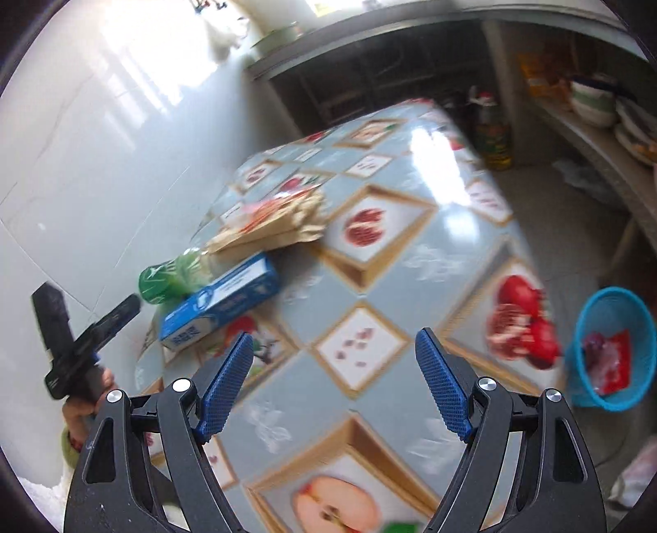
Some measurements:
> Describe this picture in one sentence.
A fisheye view from a hand-held gripper shows a fruit-patterned table with a blue and white box, a green-ended clear bottle and a crumpled brown package on it, while a second black gripper is held at the left.
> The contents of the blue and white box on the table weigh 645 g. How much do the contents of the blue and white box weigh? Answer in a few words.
645 g
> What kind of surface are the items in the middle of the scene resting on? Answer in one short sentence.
They are on a table with a shiny covering printed with fruit pictures in diamond-shaped frames.
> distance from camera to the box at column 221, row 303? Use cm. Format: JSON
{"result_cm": 26.6}
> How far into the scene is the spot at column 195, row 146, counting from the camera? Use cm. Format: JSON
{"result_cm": 60.6}
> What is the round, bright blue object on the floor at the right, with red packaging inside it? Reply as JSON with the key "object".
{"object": "plastic bucket or bin"}
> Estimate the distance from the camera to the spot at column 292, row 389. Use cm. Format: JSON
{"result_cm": 19.4}
